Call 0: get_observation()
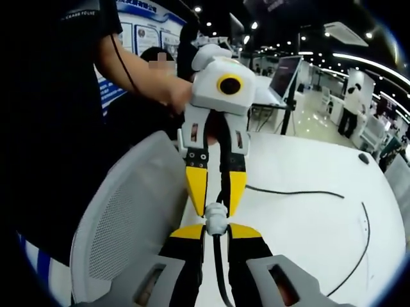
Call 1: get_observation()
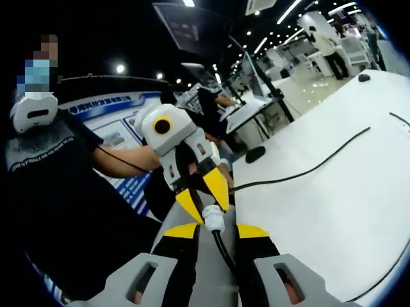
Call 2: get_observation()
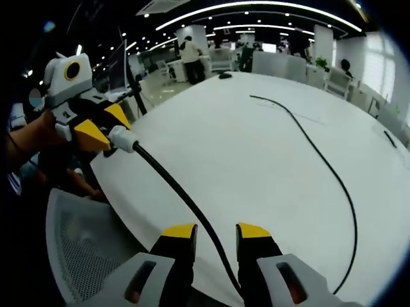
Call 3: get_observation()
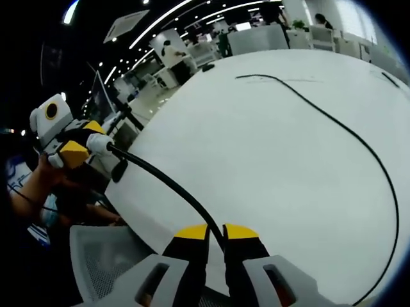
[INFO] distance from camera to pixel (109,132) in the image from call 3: 45.0cm.
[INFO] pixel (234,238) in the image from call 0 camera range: 7.9cm.
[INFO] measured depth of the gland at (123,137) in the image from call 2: 10.1cm.
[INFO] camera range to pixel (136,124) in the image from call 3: 68.8cm.
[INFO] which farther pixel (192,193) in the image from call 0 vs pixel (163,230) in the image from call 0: Pixel (163,230) in the image from call 0.
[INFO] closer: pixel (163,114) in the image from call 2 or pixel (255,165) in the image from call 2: Pixel (255,165) in the image from call 2.
